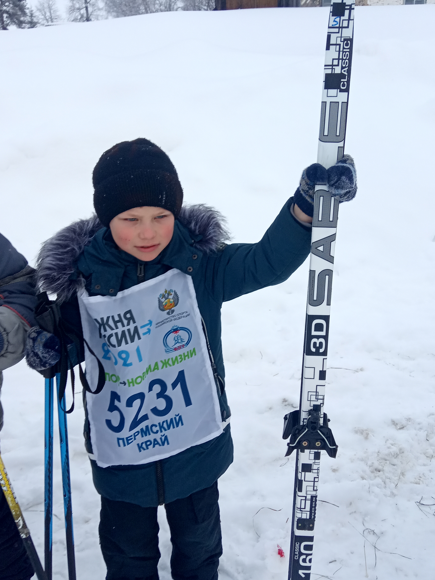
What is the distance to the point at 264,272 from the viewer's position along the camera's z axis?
1513 millimetres

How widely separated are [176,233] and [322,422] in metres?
0.82

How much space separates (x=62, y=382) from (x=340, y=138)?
121cm

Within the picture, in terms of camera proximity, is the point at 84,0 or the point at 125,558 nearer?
the point at 125,558

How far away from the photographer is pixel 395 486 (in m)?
2.48

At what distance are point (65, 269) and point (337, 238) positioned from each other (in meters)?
4.40

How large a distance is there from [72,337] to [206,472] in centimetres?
70

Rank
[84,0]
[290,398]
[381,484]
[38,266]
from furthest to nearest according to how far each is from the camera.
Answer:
[84,0]
[290,398]
[381,484]
[38,266]

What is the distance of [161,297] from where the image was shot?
61.5 inches

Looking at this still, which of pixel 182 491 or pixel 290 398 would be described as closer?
pixel 182 491

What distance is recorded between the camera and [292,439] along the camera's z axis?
1512 millimetres

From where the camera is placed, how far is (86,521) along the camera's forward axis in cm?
236

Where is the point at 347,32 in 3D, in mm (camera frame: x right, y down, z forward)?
(396, -784, 1374)

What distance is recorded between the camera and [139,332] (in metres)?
1.55

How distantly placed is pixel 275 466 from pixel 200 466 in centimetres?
115

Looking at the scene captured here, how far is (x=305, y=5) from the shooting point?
58.7 ft

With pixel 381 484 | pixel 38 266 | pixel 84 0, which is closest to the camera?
pixel 38 266

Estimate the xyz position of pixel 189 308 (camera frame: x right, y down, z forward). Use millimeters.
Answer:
(-98, 64, 1590)

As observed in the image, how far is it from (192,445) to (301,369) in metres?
1.89

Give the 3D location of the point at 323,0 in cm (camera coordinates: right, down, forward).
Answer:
(418, -1144, 1783)

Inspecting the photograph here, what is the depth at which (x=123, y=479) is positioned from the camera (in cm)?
161

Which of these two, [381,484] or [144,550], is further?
[381,484]

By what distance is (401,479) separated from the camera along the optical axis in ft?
8.27
